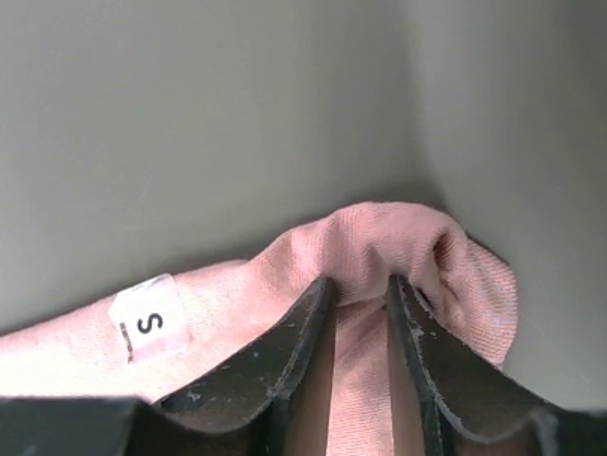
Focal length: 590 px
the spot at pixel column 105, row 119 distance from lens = 15.4 cm
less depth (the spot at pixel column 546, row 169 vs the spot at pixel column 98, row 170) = the spot at pixel column 546, row 169
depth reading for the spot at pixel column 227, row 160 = 15.1 cm
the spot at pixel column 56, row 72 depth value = 15.3 cm
